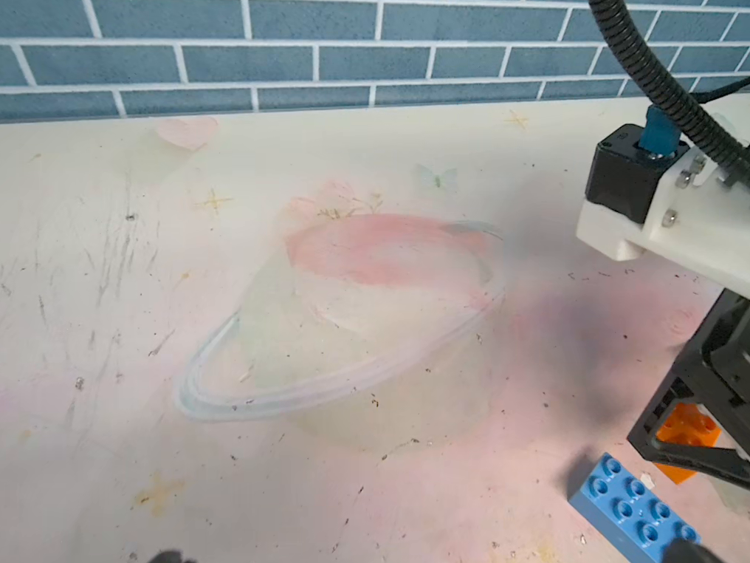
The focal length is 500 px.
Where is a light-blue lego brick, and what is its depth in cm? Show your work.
Pixel: (614, 502)
Endpoints: (612, 544), (655, 496)
Span in the image = √((655 - 612)² + (544 - 496)²) = 64 px
True span ≈ 3.4 cm
Distance = focal length × true span / span in the image = 500 × 3.4 / 64 = 26.6 cm
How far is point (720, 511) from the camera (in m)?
0.303
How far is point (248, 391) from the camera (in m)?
0.303
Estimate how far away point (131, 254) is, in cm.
35.3
